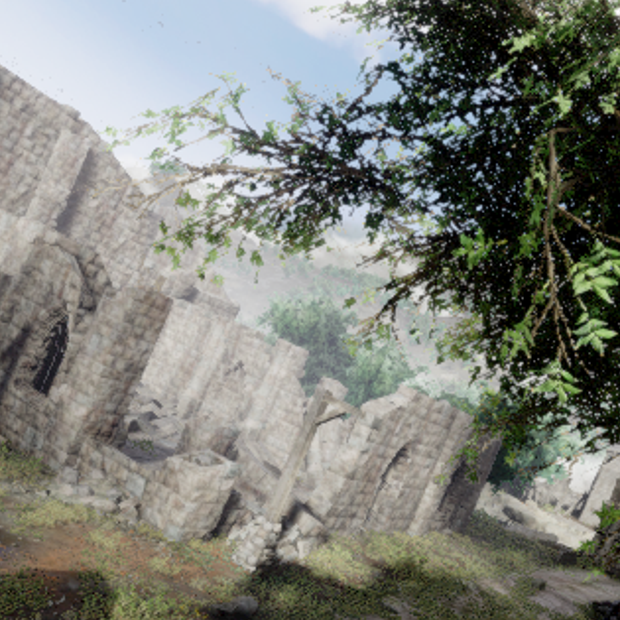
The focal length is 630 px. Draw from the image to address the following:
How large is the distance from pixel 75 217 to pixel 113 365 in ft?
57.9

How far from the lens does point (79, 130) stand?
108 ft

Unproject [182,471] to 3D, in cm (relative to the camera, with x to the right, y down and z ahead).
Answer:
(-309, 404, 1552)

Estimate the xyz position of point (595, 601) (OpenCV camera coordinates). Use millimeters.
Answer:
(12758, 13007, 25477)

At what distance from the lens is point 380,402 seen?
73.5ft

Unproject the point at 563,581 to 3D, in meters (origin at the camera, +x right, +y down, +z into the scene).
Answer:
(12.42, 13.27, 28.15)

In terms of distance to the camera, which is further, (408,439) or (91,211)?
(91,211)

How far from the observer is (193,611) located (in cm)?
1178

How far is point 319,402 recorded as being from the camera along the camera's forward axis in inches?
614

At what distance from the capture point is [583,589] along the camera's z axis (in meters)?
28.0

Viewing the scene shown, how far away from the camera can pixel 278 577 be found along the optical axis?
49.5 ft

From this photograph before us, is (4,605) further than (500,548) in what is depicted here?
No

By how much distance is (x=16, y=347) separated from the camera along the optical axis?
21093 millimetres

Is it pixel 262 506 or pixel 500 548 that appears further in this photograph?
pixel 500 548

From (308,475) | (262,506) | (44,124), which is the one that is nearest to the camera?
(262,506)

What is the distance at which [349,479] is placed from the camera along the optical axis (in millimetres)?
21104

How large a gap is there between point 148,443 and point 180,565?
10.3m

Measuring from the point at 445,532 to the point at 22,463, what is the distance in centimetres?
2032

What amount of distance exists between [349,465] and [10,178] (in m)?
20.9

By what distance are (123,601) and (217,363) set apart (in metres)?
24.5

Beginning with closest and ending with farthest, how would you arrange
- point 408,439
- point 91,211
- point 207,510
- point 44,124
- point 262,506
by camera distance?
point 207,510, point 262,506, point 408,439, point 44,124, point 91,211

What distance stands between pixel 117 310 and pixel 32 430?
4.69 m

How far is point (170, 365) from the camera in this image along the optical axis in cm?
3765
